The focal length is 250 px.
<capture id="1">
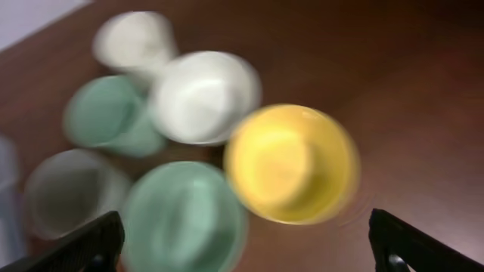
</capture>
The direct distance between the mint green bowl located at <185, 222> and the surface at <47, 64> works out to 35.2 centimetres.
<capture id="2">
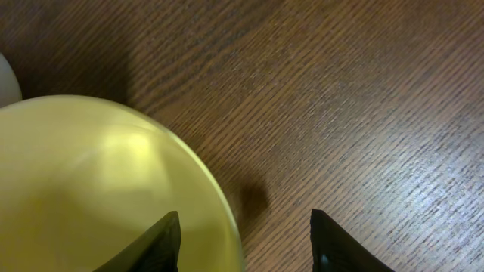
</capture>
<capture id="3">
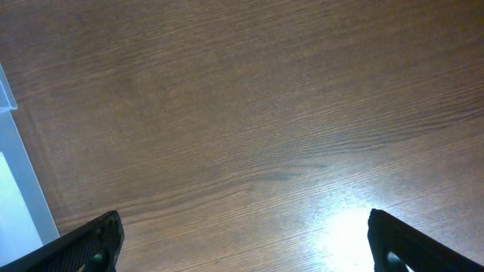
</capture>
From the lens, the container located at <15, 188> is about 27.5 centimetres away.
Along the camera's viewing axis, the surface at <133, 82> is 27.8 centimetres out.
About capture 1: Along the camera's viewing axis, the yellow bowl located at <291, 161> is 28.6 centimetres out.
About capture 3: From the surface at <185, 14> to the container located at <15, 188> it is 27.5 centimetres.
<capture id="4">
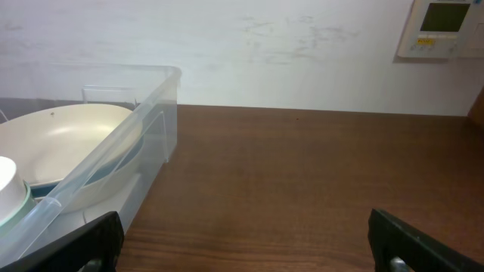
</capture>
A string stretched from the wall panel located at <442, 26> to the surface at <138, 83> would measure 61.8 centimetres.
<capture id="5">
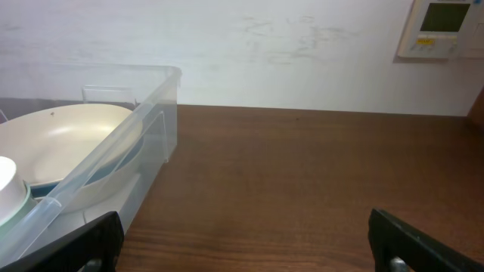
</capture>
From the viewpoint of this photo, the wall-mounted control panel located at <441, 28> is 50.6 centimetres away.
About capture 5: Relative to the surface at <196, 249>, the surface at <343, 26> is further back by 25.0 centimetres.
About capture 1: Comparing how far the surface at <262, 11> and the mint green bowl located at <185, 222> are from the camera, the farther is the surface at <262, 11>.
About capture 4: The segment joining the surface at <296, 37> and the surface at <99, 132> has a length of 43.4 centimetres.
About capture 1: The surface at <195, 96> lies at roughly 33.1 centimetres from the camera.
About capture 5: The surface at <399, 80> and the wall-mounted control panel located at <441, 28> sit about 12.2 centimetres from each other.
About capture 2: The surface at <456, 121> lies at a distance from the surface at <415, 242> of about 6.3 centimetres.
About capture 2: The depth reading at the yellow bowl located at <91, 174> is 12.5 centimetres.
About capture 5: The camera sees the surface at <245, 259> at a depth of 26.3 centimetres.
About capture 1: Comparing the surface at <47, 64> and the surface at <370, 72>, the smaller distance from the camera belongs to the surface at <370, 72>.
